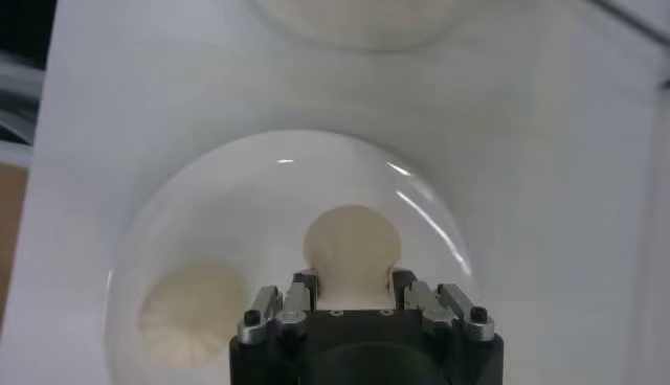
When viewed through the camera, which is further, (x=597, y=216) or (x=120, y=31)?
(x=597, y=216)

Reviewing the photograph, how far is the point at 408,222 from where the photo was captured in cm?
32.4

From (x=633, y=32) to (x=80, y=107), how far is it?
551 millimetres

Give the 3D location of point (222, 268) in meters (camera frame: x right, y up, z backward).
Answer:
(-0.103, -0.063, -0.305)

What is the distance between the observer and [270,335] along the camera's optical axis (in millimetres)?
147

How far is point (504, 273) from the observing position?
345 millimetres

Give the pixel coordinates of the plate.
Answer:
[209,198]

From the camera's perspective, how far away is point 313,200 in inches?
12.42

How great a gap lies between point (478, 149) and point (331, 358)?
282 millimetres

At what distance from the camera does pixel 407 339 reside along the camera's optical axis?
5.61 inches

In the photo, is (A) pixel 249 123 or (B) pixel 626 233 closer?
(A) pixel 249 123

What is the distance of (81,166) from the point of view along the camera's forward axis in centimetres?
29.5

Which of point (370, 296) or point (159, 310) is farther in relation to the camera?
point (159, 310)

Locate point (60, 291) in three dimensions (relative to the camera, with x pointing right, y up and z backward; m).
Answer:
(-0.236, -0.080, -0.292)

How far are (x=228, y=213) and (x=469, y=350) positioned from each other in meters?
0.228

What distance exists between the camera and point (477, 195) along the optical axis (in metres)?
0.344

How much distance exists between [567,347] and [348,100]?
33.8 cm

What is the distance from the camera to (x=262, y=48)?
317mm
